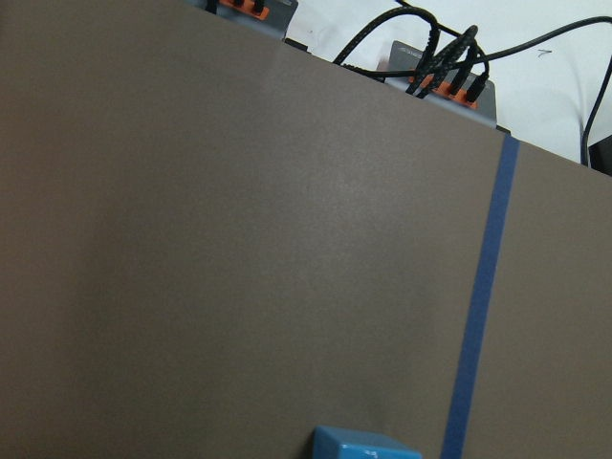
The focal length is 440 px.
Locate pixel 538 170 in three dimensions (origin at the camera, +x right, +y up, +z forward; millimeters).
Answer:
(132, 33, 251)

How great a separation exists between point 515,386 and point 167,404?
162 mm

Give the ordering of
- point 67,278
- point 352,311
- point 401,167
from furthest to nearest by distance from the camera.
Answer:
point 401,167
point 352,311
point 67,278

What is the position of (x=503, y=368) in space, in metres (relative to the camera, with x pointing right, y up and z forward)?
(0.096, -0.069, 0.216)

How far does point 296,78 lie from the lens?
0.762ft

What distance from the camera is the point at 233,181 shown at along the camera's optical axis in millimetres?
210

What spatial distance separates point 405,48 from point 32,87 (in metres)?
0.27

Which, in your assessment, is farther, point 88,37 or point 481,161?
point 481,161

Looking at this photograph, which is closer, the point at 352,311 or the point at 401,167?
the point at 352,311

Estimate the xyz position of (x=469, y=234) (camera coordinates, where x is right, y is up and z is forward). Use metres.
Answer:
(0.085, -0.003, 0.231)

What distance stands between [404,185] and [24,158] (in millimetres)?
178

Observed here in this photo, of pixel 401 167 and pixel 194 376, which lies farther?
pixel 401 167

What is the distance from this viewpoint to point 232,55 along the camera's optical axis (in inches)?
8.95

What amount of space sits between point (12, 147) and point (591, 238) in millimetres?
296

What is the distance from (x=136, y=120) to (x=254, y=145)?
0.06 meters

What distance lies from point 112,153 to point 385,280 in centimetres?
14.0

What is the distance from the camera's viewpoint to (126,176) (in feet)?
0.66

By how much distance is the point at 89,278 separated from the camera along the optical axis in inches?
7.31

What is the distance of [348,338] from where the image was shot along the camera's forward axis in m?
0.20

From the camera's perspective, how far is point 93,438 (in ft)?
0.56

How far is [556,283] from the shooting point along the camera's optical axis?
0.770 feet

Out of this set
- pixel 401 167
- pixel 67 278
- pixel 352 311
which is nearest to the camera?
pixel 67 278

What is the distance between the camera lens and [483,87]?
0.33 metres
